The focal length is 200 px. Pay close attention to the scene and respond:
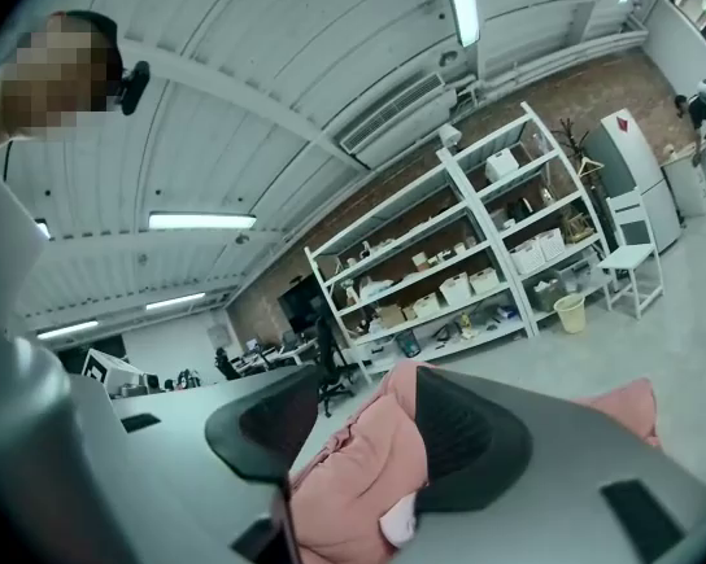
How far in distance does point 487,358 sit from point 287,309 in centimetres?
344.6

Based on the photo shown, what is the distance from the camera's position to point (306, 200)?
3482 millimetres

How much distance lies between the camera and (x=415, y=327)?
120.84 inches

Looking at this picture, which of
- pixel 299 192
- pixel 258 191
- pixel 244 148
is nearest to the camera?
pixel 244 148

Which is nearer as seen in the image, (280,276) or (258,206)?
(258,206)

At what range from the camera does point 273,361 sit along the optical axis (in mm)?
4009

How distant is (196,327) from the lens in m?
5.26

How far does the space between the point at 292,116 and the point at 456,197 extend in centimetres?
227.4

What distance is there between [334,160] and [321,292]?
215.8 cm

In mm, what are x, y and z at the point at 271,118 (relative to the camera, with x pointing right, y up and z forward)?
(-764, 1488, 1416)

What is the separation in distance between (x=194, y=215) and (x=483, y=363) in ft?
11.70

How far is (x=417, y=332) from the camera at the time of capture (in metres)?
3.00

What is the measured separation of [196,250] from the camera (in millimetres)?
3182

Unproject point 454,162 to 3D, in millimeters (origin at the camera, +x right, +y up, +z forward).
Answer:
(1052, 1241, 1693)

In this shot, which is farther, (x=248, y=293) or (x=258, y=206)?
(x=248, y=293)

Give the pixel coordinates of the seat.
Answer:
(351, 482)

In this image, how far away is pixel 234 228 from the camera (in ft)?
10.67

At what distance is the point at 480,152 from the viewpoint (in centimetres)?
172.2
